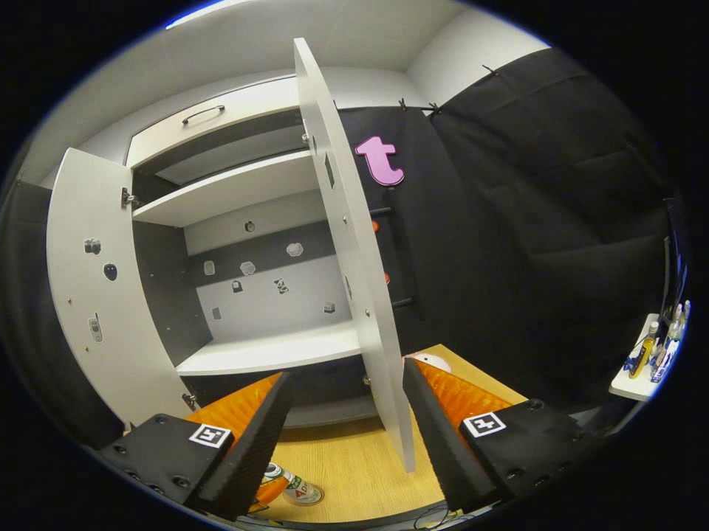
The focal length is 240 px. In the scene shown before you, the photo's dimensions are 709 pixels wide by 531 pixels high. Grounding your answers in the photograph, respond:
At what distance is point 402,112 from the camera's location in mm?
984

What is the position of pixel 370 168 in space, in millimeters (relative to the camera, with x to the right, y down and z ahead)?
(76, -487, 965)

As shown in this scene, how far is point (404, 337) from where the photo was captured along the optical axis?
1.04m

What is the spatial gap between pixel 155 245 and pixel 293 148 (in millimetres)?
535

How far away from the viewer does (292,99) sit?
40.5 centimetres

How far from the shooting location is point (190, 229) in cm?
68.7

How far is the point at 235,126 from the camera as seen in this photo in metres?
0.41

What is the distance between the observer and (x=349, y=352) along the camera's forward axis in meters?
0.48

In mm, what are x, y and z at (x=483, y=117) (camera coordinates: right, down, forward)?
(597, -758, 748)

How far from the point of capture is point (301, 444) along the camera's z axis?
20.10 inches

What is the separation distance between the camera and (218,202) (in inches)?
20.97

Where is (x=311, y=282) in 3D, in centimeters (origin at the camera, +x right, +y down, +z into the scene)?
(-14.4, 6.6, 77.9)

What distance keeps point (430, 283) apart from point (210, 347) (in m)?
0.92

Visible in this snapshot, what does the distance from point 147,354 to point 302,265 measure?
56.6 centimetres

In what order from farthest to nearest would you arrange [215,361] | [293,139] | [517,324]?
[517,324], [293,139], [215,361]

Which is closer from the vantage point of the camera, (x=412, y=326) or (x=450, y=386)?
(x=450, y=386)

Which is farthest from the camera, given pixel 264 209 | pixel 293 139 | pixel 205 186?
pixel 264 209

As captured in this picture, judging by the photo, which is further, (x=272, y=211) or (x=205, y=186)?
(x=272, y=211)

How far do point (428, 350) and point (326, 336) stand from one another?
2.188 ft

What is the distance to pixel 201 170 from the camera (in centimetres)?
58.0

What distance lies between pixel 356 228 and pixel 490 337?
3.832ft

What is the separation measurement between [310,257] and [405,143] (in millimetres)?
778
